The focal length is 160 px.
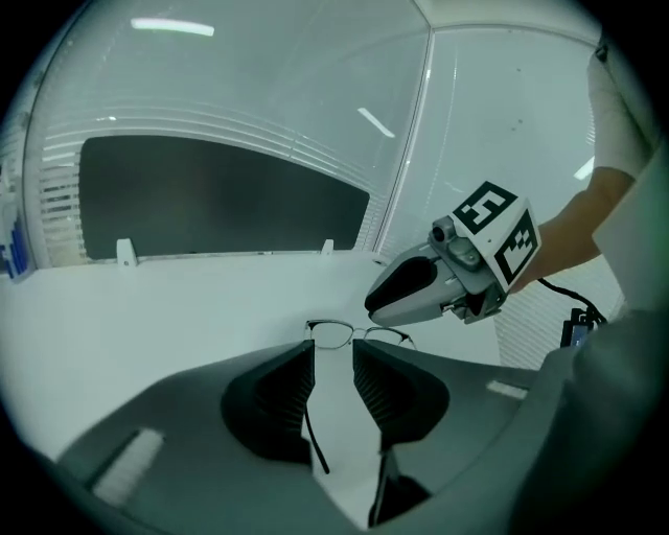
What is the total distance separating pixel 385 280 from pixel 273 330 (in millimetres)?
162

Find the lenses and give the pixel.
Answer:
(356, 332)

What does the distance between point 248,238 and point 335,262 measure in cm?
26.4

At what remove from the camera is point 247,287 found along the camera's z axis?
10.44 inches

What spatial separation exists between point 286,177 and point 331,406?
438 mm

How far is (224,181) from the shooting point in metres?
0.265

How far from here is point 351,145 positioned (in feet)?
1.547

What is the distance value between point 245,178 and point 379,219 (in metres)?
0.645

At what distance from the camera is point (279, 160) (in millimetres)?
318

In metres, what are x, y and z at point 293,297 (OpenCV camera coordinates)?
(-0.076, 0.059, 0.281)

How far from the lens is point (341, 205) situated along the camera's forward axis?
19.90 inches

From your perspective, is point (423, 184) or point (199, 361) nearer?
point (199, 361)

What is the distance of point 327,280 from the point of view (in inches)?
15.03

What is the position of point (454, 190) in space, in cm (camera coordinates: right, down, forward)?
(52.1, -32.6, 55.3)

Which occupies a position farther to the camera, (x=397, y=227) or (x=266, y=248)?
(x=397, y=227)

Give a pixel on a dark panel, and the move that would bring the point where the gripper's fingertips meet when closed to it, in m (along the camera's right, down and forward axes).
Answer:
[209,199], offset (-0.265, -0.190, 0.151)

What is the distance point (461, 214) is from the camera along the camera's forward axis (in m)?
0.129

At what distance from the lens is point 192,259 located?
282mm
